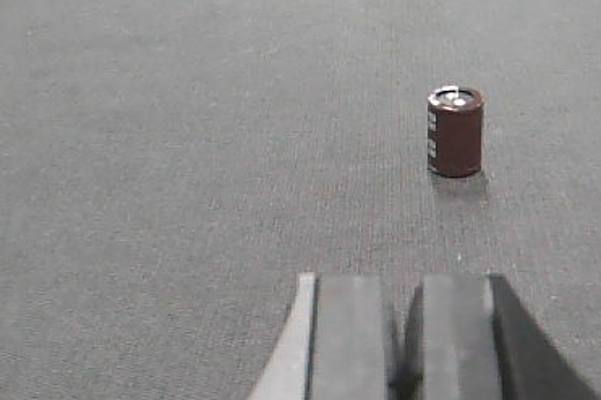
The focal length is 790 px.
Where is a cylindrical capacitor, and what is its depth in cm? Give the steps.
Location: (456, 131)
Edges: (456, 86), (456, 178)
Apparent size = 178 - 86 = 92 px
True size ≈ 5.1 cm
Depth = focal length * true size / apparent size = 790 * 5.1 / 92 = 43.8 cm
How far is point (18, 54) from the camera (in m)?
0.57
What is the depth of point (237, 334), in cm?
32.2
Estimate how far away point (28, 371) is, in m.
0.30
